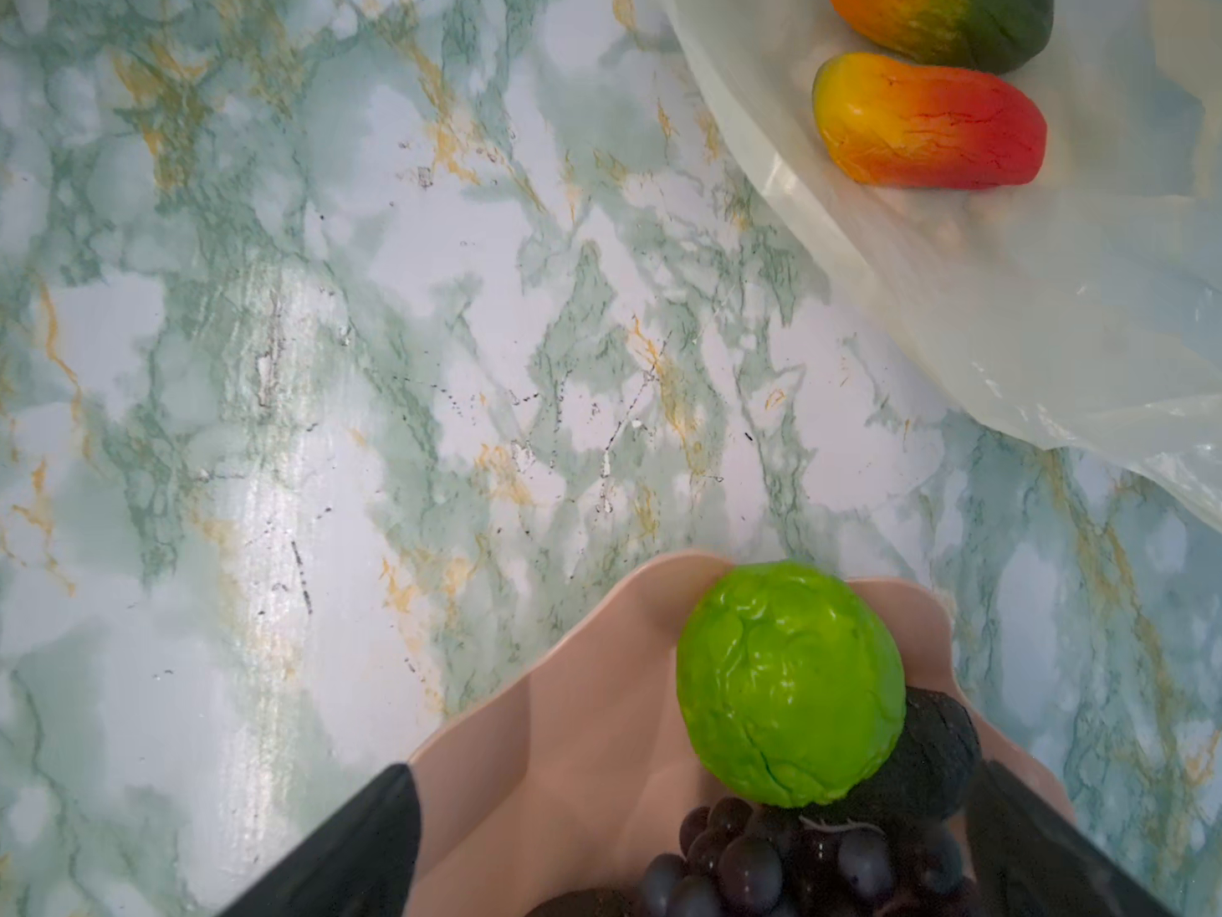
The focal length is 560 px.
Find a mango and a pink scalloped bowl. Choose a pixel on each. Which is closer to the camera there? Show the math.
Mango: at (917, 125), depth ≈ 25.7 cm
Pink scalloped bowl: at (565, 776), depth ≈ 22.0 cm
Depths: 22.0 < 25.7
Closer to the camera: pink scalloped bowl
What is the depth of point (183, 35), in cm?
22.6
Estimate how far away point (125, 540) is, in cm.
20.7
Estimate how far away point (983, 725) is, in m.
0.220
